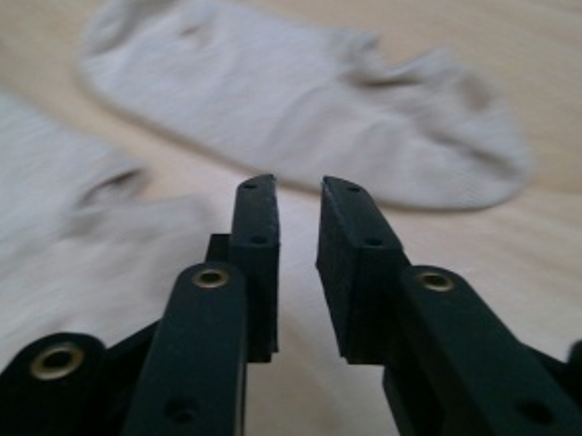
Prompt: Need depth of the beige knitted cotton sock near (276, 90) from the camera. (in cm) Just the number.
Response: 17.8

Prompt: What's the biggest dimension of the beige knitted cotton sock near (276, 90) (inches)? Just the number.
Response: 7.5

